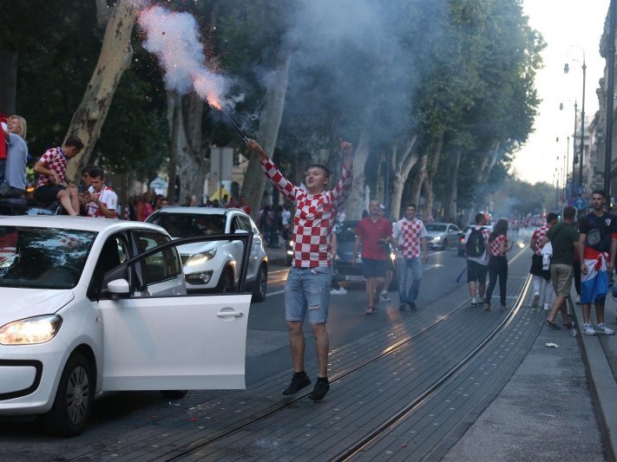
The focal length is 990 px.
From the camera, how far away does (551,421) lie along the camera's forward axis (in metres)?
7.78

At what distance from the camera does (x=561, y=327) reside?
49.2 feet

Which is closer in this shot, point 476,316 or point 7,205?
point 7,205

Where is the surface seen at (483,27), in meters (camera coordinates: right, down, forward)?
(8.80, -10.23, 49.79)

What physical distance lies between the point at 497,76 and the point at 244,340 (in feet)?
183

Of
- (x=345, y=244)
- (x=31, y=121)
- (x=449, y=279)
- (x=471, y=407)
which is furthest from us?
(x=31, y=121)

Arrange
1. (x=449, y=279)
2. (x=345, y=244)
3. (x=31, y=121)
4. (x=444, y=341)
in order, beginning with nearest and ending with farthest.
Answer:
(x=444, y=341)
(x=345, y=244)
(x=449, y=279)
(x=31, y=121)

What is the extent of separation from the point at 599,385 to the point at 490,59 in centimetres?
5139

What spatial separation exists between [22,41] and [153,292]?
784 inches

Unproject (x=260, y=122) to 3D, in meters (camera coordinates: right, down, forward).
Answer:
(-1.44, -3.26, 29.88)

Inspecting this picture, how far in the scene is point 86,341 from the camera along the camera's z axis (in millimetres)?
6524

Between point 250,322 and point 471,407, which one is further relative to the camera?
point 250,322

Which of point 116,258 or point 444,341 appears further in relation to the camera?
point 444,341

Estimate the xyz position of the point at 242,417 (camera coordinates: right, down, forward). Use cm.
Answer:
(-49, 139, 742)

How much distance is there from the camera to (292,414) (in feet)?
25.0

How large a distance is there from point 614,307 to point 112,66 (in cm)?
1001

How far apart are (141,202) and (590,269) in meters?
17.6

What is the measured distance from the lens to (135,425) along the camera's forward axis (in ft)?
23.1

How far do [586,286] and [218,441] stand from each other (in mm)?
7853

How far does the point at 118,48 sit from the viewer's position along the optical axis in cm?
1792

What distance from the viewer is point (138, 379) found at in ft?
22.5

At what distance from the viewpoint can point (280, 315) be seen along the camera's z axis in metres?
14.9

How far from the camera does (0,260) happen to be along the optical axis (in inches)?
277
